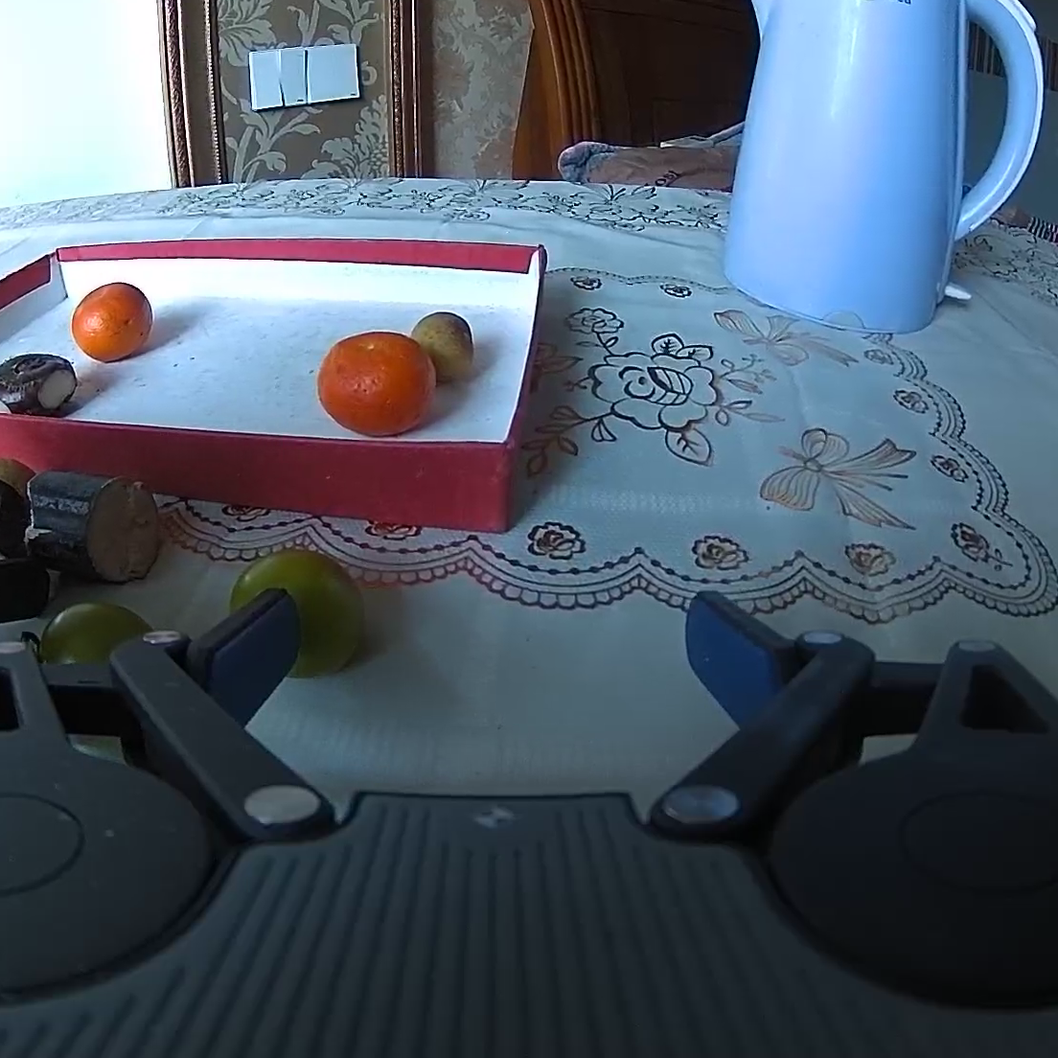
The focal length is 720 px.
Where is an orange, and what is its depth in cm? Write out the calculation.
Location: (377, 383)
Endpoints: (316, 384), (435, 384)
Apparent span = 435 − 316 = 119 px
Real span ≈ 4.5 cm
Depth = focal length × real span ÷ apparent span = 720 × 4.5 ÷ 119 = 27.2 cm
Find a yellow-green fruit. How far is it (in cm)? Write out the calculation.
Location: (451, 344)
Endpoints: (430, 314), (467, 376)
Apparent span = √((467 − 430)² + (376 − 314)²) = 72 px
Real span ≈ 3.0 cm
Depth = focal length × real span ÷ apparent span = 720 × 3.0 ÷ 72 = 30.0 cm
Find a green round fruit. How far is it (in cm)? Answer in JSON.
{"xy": [89, 630], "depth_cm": 14.0}
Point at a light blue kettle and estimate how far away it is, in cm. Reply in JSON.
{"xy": [850, 210], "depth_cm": 35.5}
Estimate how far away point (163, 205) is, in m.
0.623
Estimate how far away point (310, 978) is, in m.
0.036
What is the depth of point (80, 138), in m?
0.833
